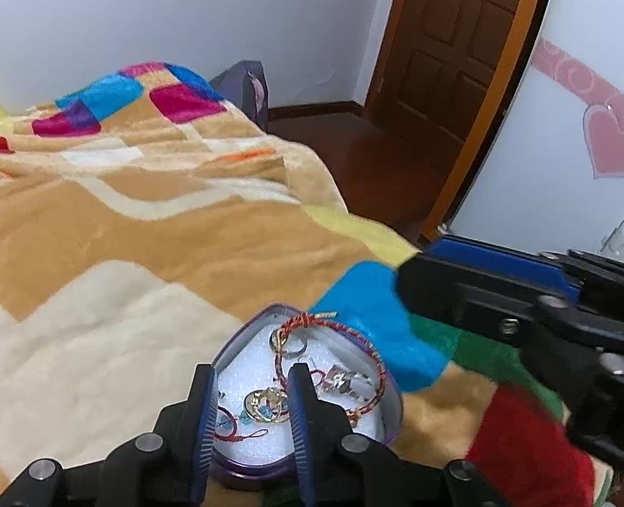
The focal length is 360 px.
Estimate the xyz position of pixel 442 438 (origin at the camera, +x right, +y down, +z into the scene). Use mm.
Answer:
(80, 103, 178)

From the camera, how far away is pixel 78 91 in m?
0.529

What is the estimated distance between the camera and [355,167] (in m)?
1.638

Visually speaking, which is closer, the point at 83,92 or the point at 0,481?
the point at 0,481

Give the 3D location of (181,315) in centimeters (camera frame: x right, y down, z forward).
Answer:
(-8.2, 3.8, 21.2)

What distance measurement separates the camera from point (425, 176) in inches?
69.32

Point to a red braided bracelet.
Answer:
(371,353)

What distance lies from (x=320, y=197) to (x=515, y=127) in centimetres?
81.5

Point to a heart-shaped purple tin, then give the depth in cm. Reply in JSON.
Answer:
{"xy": [391, 404], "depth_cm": 16.5}

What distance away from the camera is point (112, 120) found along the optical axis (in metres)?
0.512

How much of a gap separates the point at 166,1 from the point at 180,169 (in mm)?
1072

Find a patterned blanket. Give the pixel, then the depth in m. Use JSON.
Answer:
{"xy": [50, 272], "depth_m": 0.191}

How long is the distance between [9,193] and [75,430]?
20.2 centimetres

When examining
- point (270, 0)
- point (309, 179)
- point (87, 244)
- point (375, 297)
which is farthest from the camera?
point (270, 0)

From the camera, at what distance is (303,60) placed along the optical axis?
1.648m

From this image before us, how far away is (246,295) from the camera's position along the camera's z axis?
0.234 meters

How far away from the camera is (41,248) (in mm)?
195

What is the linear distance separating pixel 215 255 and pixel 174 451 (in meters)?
0.195

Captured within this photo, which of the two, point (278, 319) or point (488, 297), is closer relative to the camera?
point (488, 297)

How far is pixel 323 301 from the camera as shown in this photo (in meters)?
0.247
